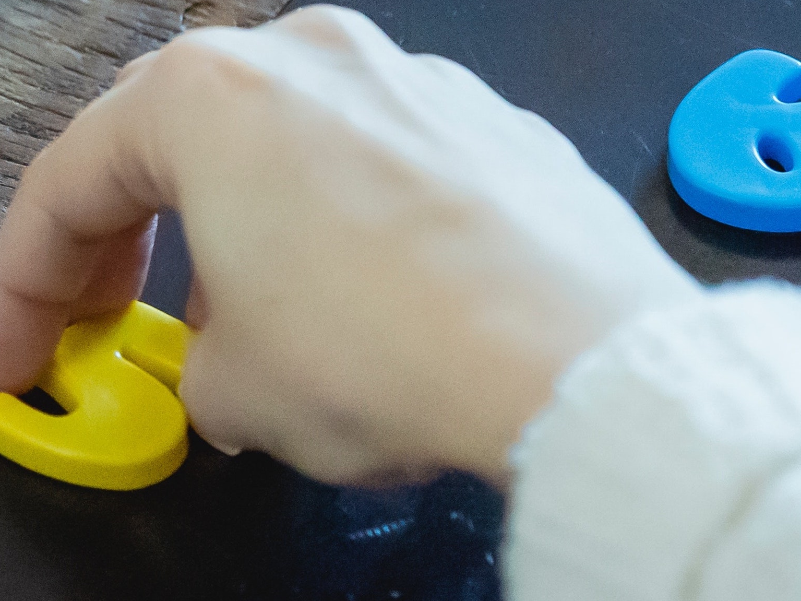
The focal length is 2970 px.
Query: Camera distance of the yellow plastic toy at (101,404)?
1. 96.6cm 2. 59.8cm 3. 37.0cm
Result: 3.
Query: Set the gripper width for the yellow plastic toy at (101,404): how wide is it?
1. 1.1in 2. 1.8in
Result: 1.
